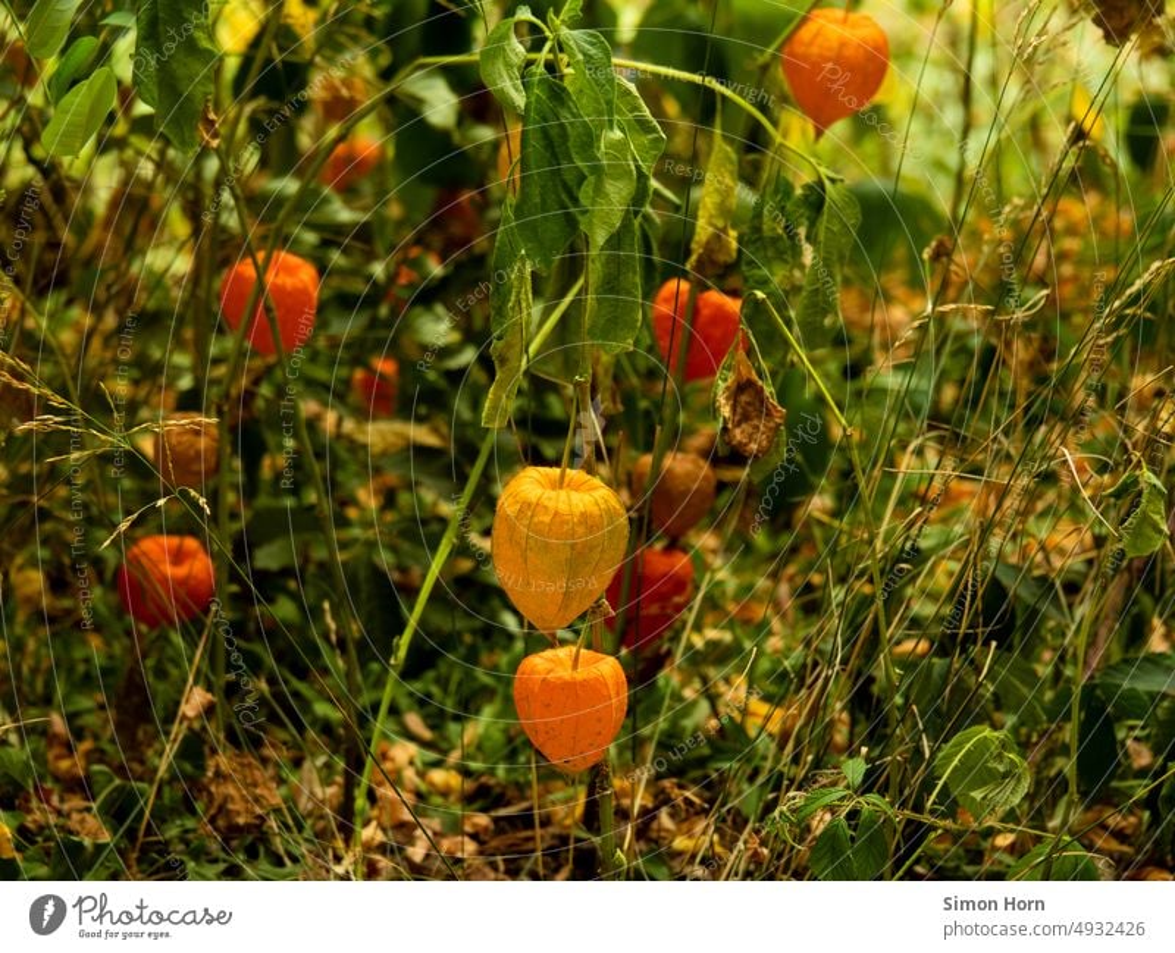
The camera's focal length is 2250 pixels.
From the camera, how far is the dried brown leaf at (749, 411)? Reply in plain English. Relative to the camera, the dried brown leaf at (749, 411) sits at a depth of 78 cm.
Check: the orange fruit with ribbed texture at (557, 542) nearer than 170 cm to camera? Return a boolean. true
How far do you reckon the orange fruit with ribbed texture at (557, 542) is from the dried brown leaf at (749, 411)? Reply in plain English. A straight line from the orange fruit with ribbed texture at (557, 542) to the dried brown leaf at (749, 411) would be 9 cm long.
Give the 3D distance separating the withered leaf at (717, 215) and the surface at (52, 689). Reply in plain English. The 3D distance between the withered leaf at (717, 215) and the surface at (52, 689) comes to 39 cm.
